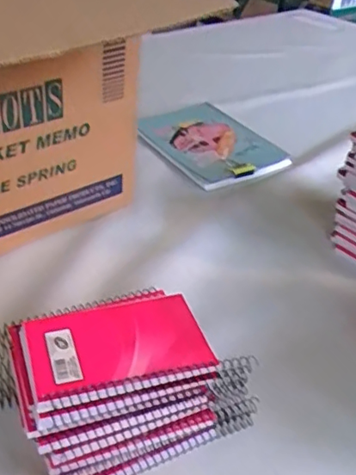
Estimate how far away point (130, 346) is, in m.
0.40
